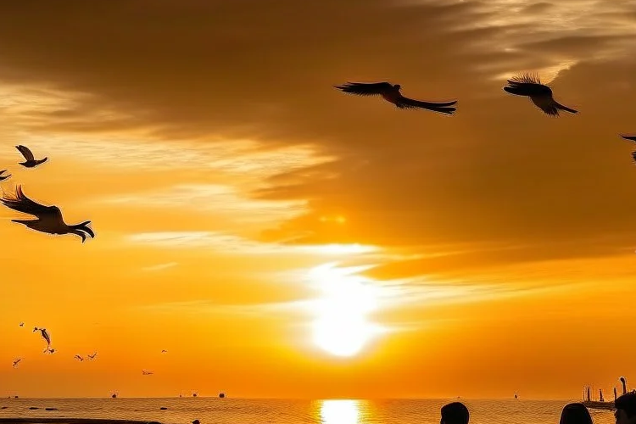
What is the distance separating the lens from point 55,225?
17.3 metres

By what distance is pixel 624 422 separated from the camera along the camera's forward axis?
9.16 metres

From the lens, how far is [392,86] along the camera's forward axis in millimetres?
15268

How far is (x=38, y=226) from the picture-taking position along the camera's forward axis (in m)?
17.2

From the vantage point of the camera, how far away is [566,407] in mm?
9547
